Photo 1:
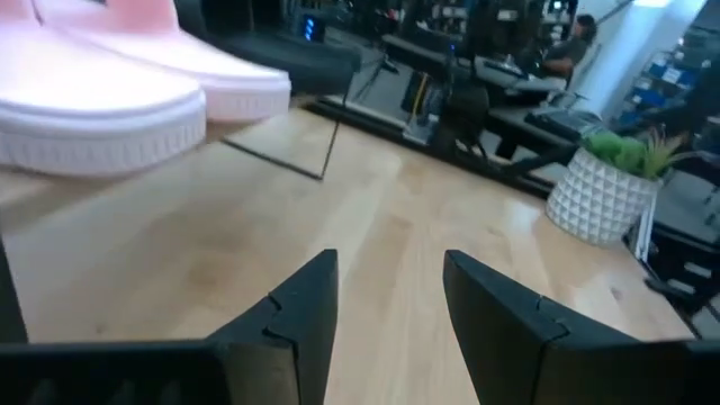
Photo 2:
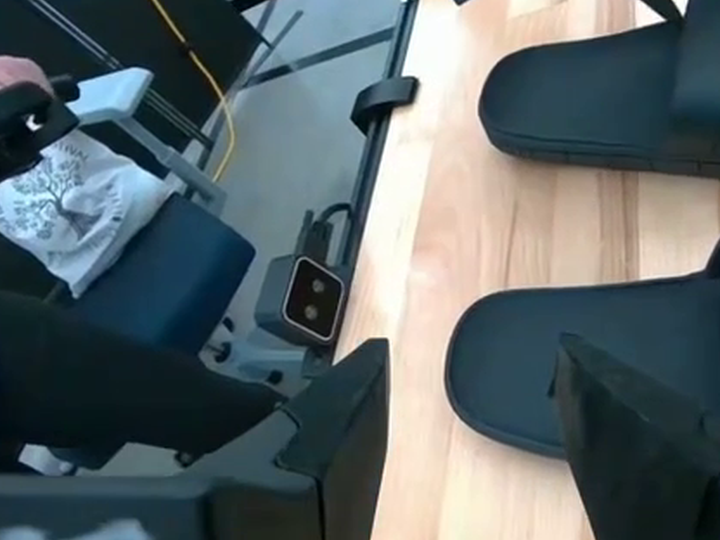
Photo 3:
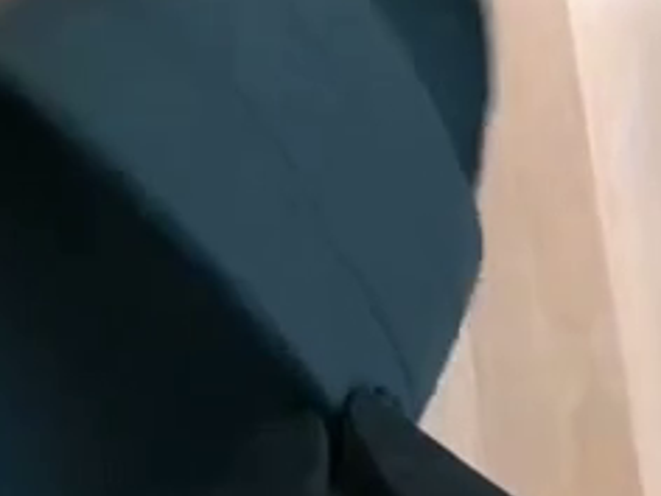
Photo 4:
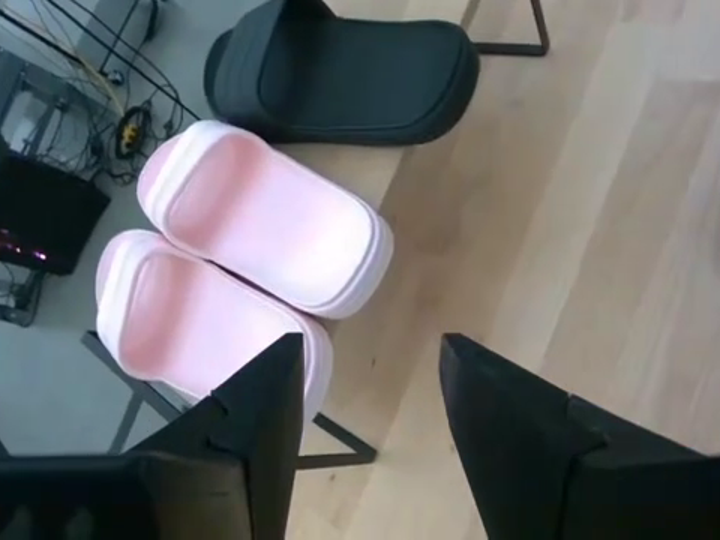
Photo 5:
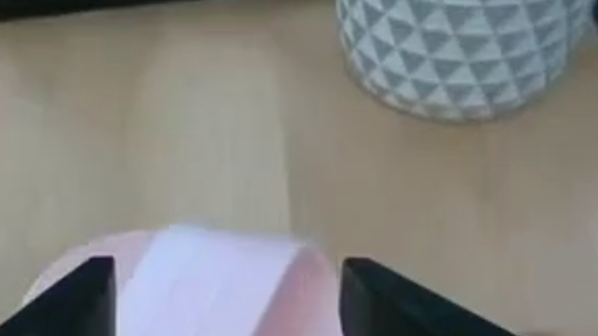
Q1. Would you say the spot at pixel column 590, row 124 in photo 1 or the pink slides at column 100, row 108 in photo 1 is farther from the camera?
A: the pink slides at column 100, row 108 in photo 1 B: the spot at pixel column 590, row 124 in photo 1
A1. B: the spot at pixel column 590, row 124 in photo 1

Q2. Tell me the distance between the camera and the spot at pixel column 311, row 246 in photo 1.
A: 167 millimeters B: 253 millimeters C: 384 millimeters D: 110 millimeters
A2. C: 384 millimeters

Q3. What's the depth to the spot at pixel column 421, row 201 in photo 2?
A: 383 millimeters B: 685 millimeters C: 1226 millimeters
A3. A: 383 millimeters

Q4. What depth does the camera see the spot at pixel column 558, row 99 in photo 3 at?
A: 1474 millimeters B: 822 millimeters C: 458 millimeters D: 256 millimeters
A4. D: 256 millimeters

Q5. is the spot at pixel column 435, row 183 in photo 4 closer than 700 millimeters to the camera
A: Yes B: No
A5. A: Yes

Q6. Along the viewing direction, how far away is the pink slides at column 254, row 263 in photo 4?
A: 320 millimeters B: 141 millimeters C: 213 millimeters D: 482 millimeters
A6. A: 320 millimeters

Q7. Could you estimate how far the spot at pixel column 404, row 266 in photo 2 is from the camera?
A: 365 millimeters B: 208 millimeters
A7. A: 365 millimeters

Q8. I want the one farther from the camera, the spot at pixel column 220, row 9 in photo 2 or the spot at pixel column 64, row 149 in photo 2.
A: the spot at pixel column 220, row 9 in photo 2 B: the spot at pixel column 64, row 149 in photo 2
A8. A: the spot at pixel column 220, row 9 in photo 2

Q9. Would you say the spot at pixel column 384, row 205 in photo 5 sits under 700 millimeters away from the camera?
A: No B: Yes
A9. B: Yes

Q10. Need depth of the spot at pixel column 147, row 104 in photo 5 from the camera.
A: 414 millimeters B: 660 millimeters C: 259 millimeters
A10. A: 414 millimeters

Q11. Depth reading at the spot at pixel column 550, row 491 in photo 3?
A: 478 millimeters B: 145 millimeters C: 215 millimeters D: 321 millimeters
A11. C: 215 millimeters

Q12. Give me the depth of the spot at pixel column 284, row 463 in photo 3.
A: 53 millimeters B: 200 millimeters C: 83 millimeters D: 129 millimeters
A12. C: 83 millimeters

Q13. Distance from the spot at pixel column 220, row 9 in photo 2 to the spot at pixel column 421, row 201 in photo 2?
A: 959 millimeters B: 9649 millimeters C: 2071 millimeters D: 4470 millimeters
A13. C: 2071 millimeters

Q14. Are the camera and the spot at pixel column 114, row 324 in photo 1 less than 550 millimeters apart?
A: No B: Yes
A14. B: Yes

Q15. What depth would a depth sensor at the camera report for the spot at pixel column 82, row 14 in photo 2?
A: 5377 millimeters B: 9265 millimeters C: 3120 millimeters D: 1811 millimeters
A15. D: 1811 millimeters

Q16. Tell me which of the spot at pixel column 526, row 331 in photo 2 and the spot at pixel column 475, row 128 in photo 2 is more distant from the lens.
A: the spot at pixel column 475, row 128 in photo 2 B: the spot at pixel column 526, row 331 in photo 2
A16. A: the spot at pixel column 475, row 128 in photo 2

